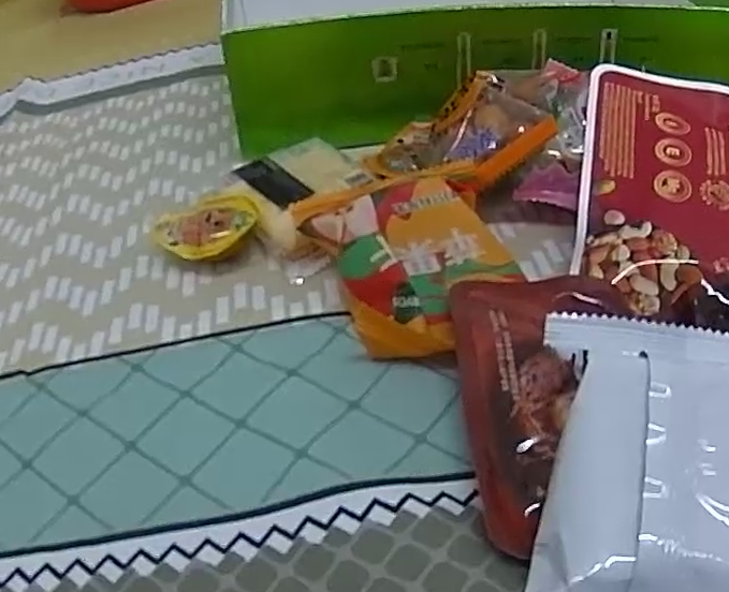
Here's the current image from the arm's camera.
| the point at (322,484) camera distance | 8.9 inches |
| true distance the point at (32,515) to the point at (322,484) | 3.6 inches |
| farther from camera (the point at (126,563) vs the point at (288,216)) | the point at (288,216) |
